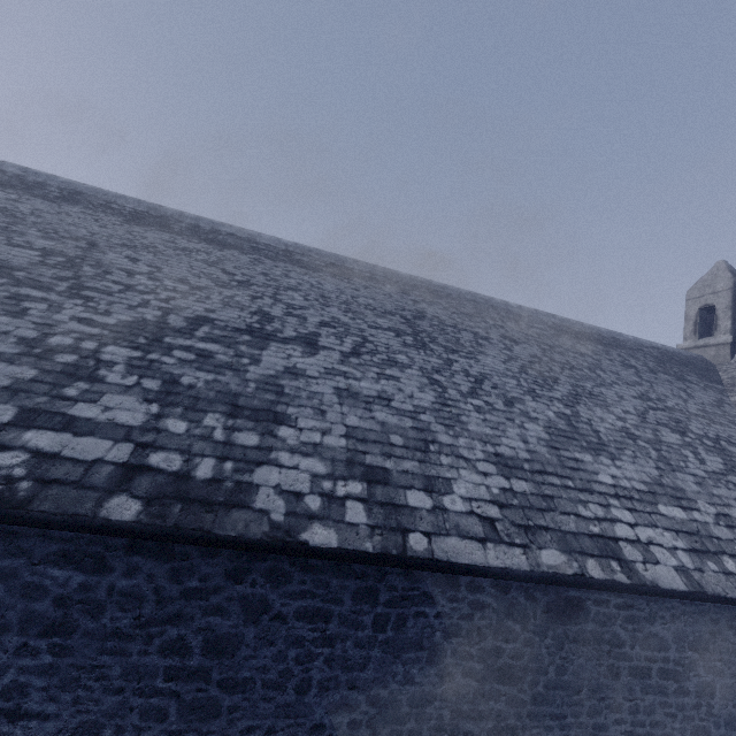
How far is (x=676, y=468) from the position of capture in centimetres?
732

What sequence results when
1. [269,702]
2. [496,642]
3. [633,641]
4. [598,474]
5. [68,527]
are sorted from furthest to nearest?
1. [598,474]
2. [633,641]
3. [496,642]
4. [269,702]
5. [68,527]

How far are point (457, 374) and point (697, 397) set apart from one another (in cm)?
818

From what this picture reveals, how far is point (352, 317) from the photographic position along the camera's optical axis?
8523 mm

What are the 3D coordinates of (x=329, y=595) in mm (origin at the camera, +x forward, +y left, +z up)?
(4141, 433, -2556)

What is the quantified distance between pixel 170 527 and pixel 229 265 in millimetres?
6934

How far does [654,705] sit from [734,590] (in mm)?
1941

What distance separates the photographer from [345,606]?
4168 mm

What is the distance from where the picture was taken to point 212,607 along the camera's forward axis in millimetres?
3869

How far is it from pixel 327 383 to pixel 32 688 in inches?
181

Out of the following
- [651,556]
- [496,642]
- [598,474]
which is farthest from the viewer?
[598,474]

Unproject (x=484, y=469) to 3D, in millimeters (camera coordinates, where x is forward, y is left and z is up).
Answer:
(5688, -1804, -1573)

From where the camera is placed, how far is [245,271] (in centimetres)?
898

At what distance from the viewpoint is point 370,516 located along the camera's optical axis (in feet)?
14.6

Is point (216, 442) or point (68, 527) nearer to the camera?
point (68, 527)

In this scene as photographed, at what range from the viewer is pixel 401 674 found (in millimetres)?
4230

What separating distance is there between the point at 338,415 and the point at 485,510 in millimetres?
2484

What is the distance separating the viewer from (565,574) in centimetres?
460

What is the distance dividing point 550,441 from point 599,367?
4.85m

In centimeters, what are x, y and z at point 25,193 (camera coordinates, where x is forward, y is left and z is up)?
(904, 840, 428)

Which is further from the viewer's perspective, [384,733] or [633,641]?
[633,641]

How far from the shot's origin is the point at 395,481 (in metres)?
5.00

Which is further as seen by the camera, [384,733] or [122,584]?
[384,733]
